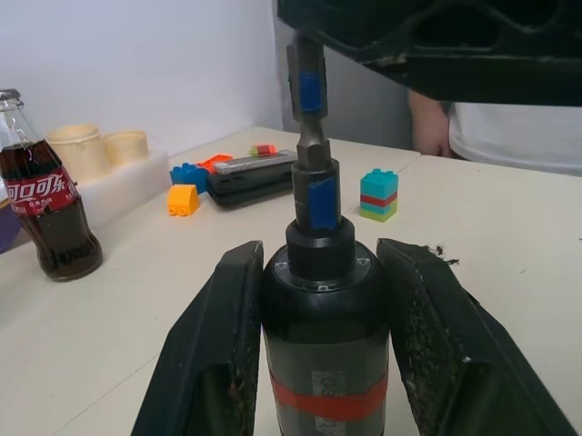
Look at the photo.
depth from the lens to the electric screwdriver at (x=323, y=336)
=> About 7.9 cm.
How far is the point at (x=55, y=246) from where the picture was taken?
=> About 34.7 cm.
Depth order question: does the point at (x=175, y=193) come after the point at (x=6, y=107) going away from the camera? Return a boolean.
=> True
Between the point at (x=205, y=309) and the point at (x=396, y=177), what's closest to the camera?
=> The point at (x=205, y=309).
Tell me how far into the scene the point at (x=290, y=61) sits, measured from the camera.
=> About 7.0 cm.
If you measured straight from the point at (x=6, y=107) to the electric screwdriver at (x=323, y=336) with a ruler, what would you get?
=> About 37.8 cm.
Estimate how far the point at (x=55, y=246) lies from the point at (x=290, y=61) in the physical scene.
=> About 36.4 cm.
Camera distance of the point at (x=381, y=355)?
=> About 8.8 cm.
